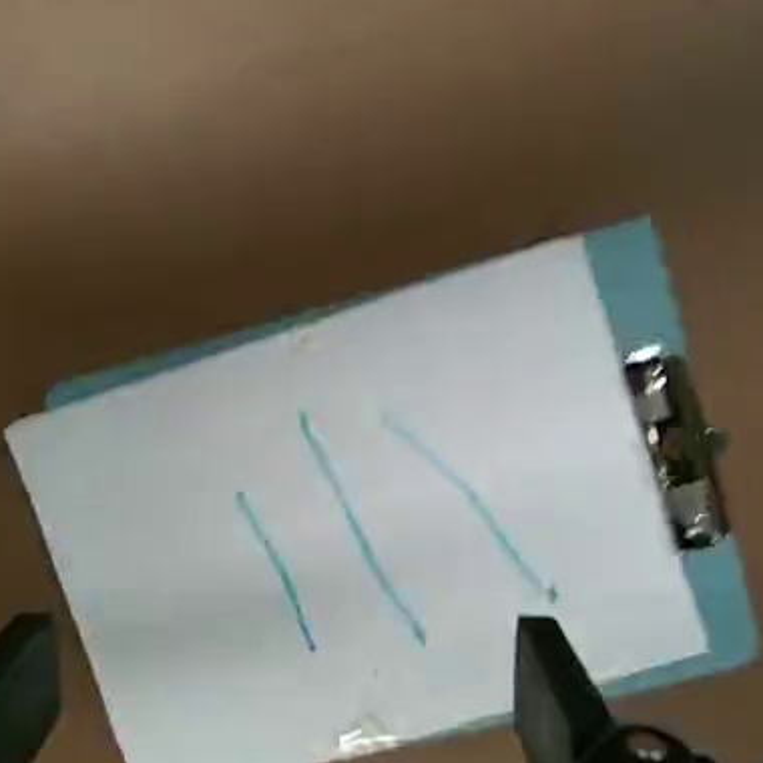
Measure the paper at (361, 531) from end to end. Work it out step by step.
True span ≈ 29.7 cm
Edges: (77, 622), (641, 442)
Apparent span = √((641 - 77)² + (622 - 442)²) = 592 px
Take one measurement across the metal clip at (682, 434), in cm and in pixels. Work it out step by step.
True span ≈ 9.9 cm
Edges: (655, 346), (716, 543)
Apparent span = √((716 - 655)² + (543 - 346)²) = 206 px
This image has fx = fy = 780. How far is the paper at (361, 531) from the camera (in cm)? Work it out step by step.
Distance = focal length · true span / apparent span = 780 · 29.7 / 592 = 39.1 cm
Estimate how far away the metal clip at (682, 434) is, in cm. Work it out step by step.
Distance = focal length · true span / apparent span = 780 · 9.9 / 206 = 37.5 cm
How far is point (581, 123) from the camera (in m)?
0.368
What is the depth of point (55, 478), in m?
0.397
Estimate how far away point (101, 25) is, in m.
0.381
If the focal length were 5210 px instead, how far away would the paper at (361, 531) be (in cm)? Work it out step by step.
Distance = focal length · true span / apparent span = 5210 · 29.7 / 592 = 261.4 cm
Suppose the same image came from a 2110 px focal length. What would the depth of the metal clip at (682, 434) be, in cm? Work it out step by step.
Distance = focal length · true span / apparent span = 2110 · 9.9 / 206 = 101.4 cm
